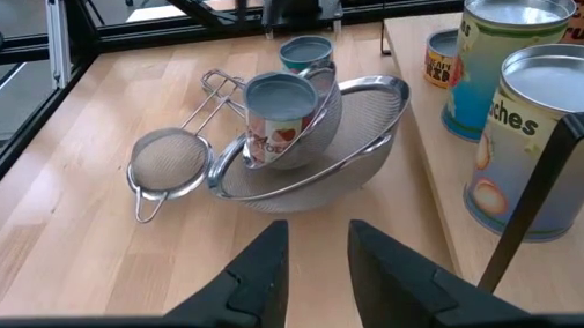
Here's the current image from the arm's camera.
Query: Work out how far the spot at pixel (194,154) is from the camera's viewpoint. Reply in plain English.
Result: The camera is 354 millimetres from the spot at pixel (194,154).
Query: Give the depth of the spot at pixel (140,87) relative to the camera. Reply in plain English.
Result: Estimated at 533 millimetres.
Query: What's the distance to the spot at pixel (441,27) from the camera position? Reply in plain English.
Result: Its depth is about 458 millimetres.
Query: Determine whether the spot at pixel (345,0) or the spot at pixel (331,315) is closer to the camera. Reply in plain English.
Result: It's the spot at pixel (331,315).
